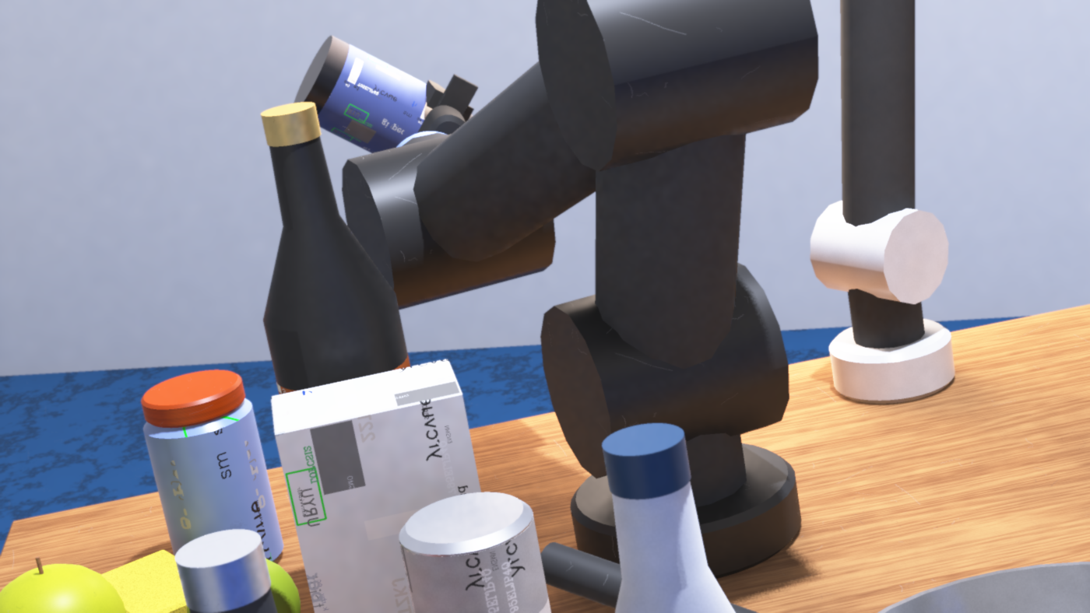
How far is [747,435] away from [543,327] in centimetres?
22.5

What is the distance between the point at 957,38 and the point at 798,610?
106.03 inches

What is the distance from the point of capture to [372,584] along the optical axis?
1010mm

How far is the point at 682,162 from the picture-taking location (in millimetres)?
998

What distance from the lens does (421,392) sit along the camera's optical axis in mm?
1002

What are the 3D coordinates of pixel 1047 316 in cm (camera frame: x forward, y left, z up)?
(143.1, -37.0, -0.7)

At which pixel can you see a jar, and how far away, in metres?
(209, 459), 1.187 metres

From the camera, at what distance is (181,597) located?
1128 mm

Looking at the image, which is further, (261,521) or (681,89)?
(261,521)

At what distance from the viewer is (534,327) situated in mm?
4048

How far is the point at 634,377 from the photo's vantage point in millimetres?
1078

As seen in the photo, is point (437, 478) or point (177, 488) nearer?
point (437, 478)

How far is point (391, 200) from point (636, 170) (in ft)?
0.86

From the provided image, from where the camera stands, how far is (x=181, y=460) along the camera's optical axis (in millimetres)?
1187

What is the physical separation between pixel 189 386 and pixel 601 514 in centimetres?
27.5

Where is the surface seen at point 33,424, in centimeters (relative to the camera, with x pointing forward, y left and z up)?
(411.6, 108.3, -25.0)

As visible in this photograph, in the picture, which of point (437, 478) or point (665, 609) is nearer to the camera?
point (665, 609)

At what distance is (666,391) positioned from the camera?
3.556 ft
